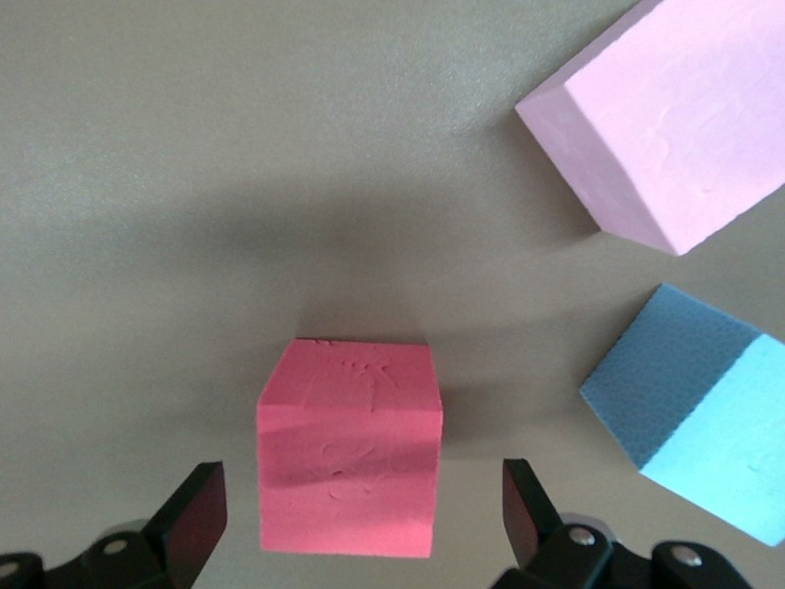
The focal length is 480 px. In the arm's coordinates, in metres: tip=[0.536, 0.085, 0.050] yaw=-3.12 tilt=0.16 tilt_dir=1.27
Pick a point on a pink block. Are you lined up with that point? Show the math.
Pink block: pixel (347, 411)
Where the gripper would land: (364, 469)
Error right in the image ~ -0.005 m
Error up in the image ~ 0.023 m
Image right, in the arm's axes = (cos(yaw), sin(yaw)) = (cos(-3.12), sin(-3.12)) = (-1.000, -0.022)
Image up, in the arm's axes = (-sin(yaw), cos(yaw)) = (0.022, -1.000)
Move = error right * image right + error up * image up = -0.005 * (-1.000, -0.022) + 0.023 * (0.022, -1.000) = (0.006, -0.023) m
Goal = tip + move = (0.536, 0.085) + (0.006, -0.023) = (0.542, 0.062) m
Length of the move = sqrt(0.006**2 + (-0.023)**2) = 0.024 m
Lined up (within 0.02 m)? 0.024 >= 0.02, so no
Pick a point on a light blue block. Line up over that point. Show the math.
Light blue block: pixel (688, 392)
Where the gripper would land: (364, 469)
Error right in the image ~ 0.108 m
Error up in the image ~ 0.030 m
Image right, in the arm's axes = (cos(yaw), sin(yaw)) = (cos(-3.12), sin(-3.12)) = (-1.000, -0.022)
Image up, in the arm's axes = (-sin(yaw), cos(yaw)) = (0.022, -1.000)
Move = error right * image right + error up * image up = 0.108 * (-1.000, -0.022) + 0.030 * (0.022, -1.000) = (-0.107, -0.032) m
Goal = tip + move = (0.536, 0.085) + (-0.107, -0.032) = (0.429, 0.053) m
Length of the move = sqrt((-0.107)**2 + (-0.032)**2) = 0.112 m
Lined up to begin with (within 0.02 m)? 0.112 >= 0.02, so no
